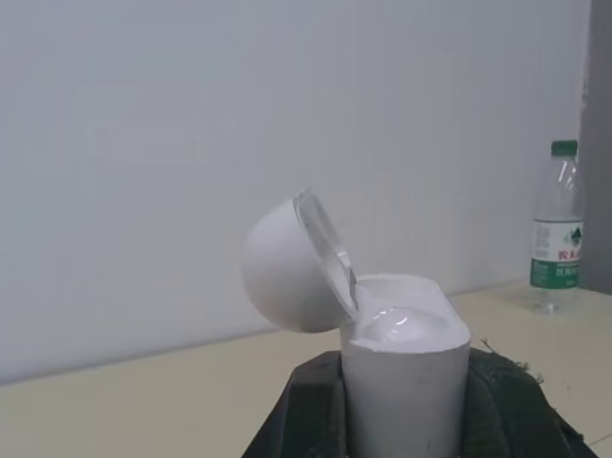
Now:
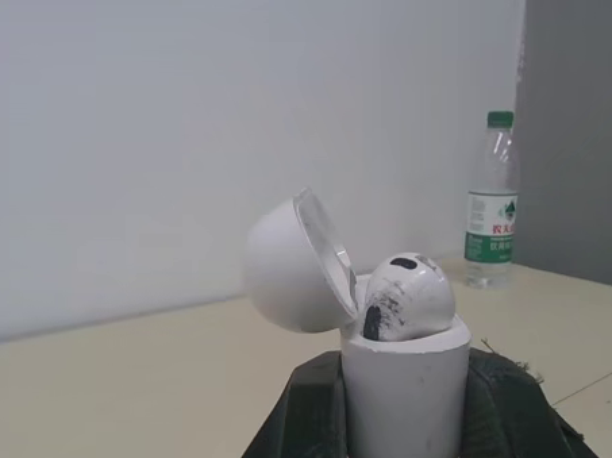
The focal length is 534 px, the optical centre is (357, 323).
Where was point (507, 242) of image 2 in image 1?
[573, 268]
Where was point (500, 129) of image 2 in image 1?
[565, 157]
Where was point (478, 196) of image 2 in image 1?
[543, 223]
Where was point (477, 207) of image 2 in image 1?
[542, 234]
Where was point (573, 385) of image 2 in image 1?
out of view
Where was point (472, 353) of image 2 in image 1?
on the gripper
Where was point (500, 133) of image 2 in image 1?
[565, 161]
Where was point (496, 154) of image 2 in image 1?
[561, 182]
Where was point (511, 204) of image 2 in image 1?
[577, 230]
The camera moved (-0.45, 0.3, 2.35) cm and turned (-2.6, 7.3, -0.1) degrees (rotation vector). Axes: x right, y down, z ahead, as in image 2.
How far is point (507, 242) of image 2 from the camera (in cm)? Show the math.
Match in image 1: (573, 268)
Lens distortion: small
With the camera's turn undone = (573, 268) rotated by (2.6, -7.3, 0.1) degrees = (498, 246)
Parallax in x = 498 − 507 = -9 px, too small to triangulate
Depth ≈ 74.1 cm
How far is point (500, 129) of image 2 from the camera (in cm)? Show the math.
Match in image 1: (565, 157)
Lens distortion: small
With the camera's turn undone = (565, 157) rotated by (2.6, -7.3, 0.1) degrees = (493, 138)
Parallax in y = 138 − 129 = 9 px, too small to triangulate
Depth ≈ 70.8 cm
